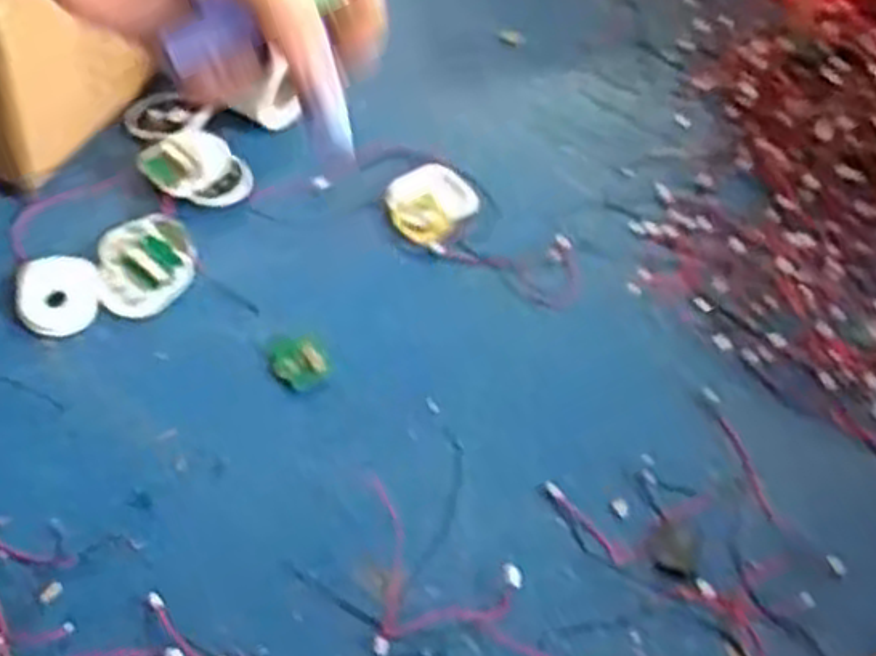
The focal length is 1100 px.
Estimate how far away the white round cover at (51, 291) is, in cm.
71.3
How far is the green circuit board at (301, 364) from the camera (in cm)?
68.3
